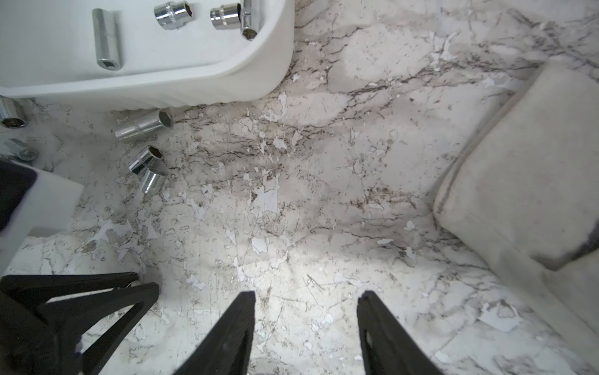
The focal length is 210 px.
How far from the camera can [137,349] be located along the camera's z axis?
0.196 m

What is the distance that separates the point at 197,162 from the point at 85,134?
13.2 centimetres

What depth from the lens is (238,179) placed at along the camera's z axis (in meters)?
0.185

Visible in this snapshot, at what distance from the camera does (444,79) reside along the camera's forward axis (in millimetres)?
161

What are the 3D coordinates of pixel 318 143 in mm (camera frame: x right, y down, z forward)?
(15, -33, 175)

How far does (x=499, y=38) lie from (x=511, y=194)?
0.354 ft

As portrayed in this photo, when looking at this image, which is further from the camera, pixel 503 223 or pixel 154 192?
pixel 154 192

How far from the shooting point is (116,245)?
8.03 inches

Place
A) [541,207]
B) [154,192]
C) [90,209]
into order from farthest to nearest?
[90,209]
[154,192]
[541,207]

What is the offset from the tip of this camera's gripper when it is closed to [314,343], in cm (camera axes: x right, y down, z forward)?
(1.1, 6.7, 7.4)

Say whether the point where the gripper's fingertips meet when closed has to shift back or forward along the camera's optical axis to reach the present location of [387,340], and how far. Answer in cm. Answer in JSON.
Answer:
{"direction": "back", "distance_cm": 2.9}

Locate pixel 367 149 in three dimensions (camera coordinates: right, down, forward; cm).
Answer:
(5.4, -2.7, 16.8)

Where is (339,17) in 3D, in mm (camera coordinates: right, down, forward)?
(33, -131, 175)

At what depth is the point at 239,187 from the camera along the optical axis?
0.606ft

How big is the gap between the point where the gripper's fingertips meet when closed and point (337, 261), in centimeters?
7.9

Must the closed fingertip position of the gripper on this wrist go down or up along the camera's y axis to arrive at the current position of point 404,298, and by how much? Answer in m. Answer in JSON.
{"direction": "down", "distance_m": 0.028}

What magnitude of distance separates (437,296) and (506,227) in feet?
0.212

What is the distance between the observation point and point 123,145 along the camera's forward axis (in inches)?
8.16

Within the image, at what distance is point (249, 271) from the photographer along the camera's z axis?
180mm

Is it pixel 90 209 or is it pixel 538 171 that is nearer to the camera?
pixel 538 171

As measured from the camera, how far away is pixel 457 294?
154mm

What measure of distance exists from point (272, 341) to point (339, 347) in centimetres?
5.5

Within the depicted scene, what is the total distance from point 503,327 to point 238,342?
7.31 inches

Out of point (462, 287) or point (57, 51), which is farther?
point (57, 51)

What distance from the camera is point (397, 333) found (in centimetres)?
6.9

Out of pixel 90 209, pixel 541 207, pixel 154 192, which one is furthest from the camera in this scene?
pixel 90 209
